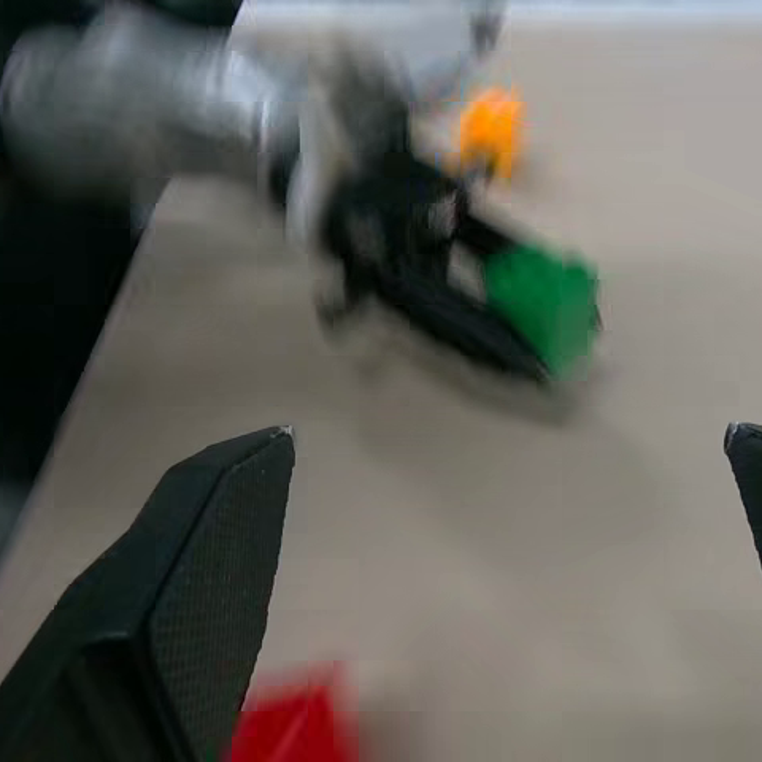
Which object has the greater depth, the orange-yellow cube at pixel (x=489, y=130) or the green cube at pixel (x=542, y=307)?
the orange-yellow cube
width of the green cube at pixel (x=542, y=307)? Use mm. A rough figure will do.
35 mm
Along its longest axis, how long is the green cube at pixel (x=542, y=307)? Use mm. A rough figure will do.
50 mm
